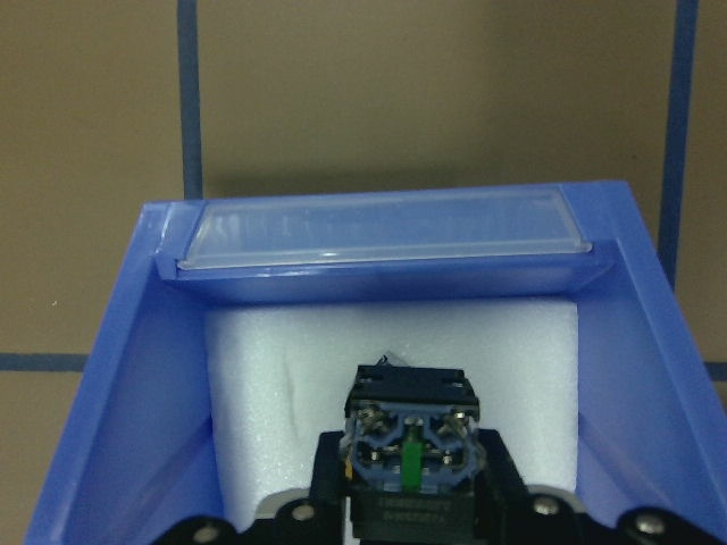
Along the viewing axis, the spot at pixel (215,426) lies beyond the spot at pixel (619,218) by 5 centimetres.
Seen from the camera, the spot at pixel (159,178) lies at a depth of 27 centimetres.
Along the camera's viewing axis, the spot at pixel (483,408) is 24 centimetres out.
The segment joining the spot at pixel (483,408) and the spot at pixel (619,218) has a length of 10 centimetres.
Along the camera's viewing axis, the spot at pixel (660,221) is 26 centimetres out.
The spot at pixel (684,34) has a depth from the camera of 25 centimetres.
